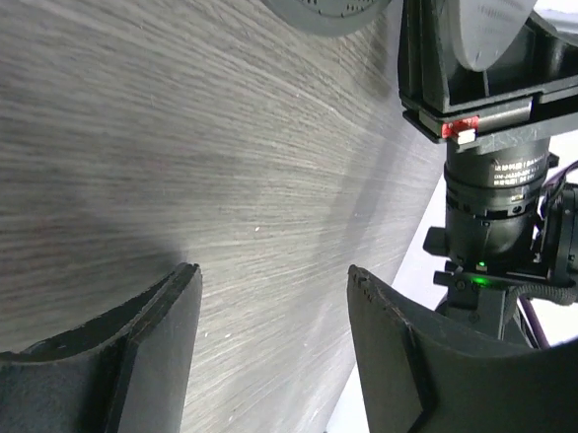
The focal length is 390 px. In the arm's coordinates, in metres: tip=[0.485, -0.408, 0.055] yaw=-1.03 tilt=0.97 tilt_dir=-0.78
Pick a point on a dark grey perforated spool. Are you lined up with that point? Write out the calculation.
Dark grey perforated spool: pixel (317, 10)
Where the gripper would land if it went straight down: (214, 242)
Gap right in the image ≈ 0.066 m
Gap up in the image ≈ 0.078 m
Image right, in the arm's axes = (cos(yaw), sin(yaw)) = (cos(-1.03), sin(-1.03)) = (0.515, -0.857)
Image up, in the arm's axes = (-sin(yaw), cos(yaw)) = (0.857, 0.515)
Move = gap right · image right + gap up · image up = 0.066 · (0.515, -0.857) + 0.078 · (0.857, 0.515) = (0.101, -0.016) m
Goal = tip + move = (0.485, -0.408) + (0.101, -0.016) = (0.586, -0.424) m
Distance to move = √(0.101² + (-0.016)²) = 0.102 m
Lined up (within 0.02 m)? 0.102 ≥ 0.02, so no
